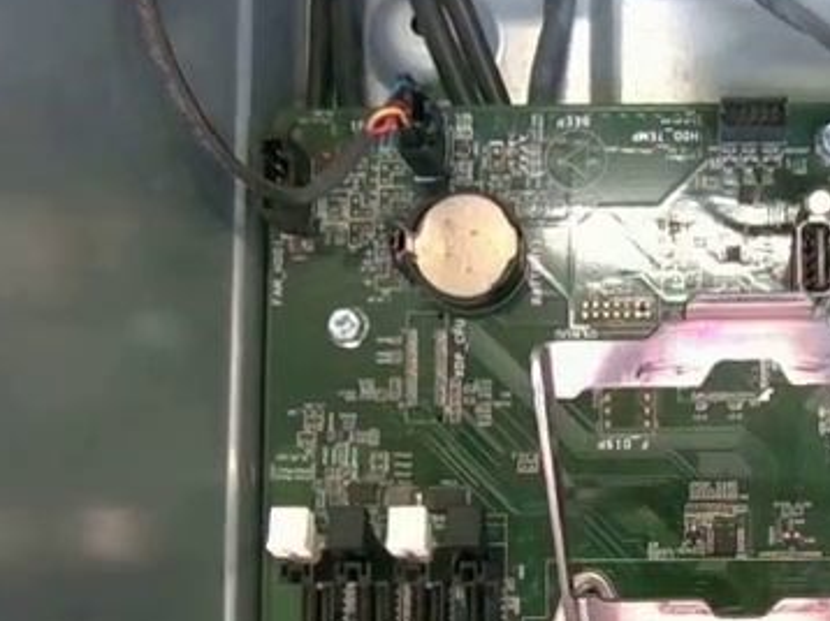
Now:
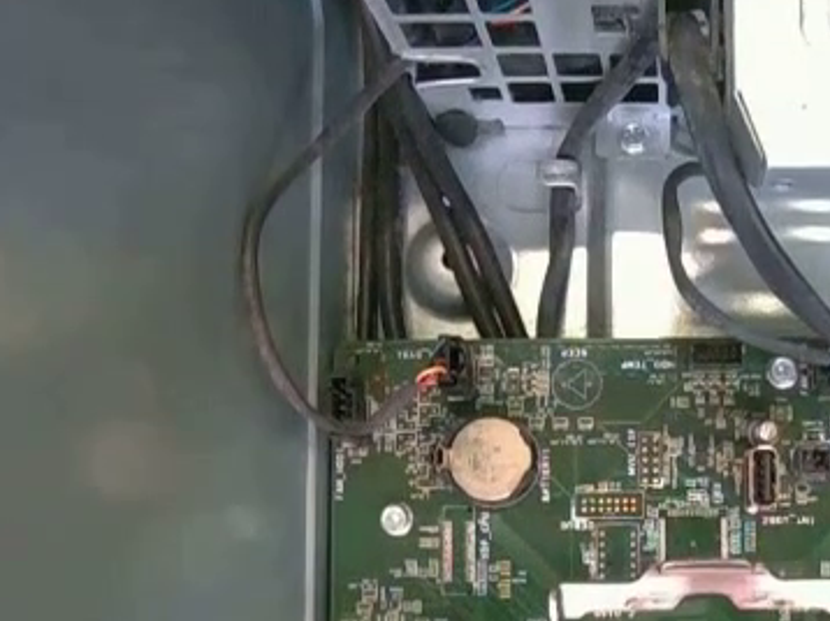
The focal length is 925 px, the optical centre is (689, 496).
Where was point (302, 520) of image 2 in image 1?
[225, 319]
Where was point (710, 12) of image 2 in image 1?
out of view
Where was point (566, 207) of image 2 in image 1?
out of view
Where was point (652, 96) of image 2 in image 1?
out of view
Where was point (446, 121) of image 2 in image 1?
out of view
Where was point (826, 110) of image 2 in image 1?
out of view
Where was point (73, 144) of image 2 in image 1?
out of view
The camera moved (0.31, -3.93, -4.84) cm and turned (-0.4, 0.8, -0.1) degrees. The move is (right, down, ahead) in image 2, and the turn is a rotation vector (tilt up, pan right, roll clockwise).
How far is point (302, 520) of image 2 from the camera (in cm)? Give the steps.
In image 1: (225, 319)
Lens distortion: small
Without the rotation = (225, 319) rotated by (0.4, -0.8, 0.1) degrees = (208, 310)
Shift in y = 310 - 520 = -210 px
Pixels from centre = 310 - 496 = -186 px
Depth = (focal length × move down - pixels from centre × move ahead) / shift = (925 × (-3.93) - (-186) × (-4.84)) / (-210) = (-3635.25 - 900.24) / (-210) = -4535.49 / (-210) = 21.6 cm
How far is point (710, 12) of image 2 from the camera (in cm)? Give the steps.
In image 1: out of view, so can't triangulate
Depth by eye ≈ 16.7 cm
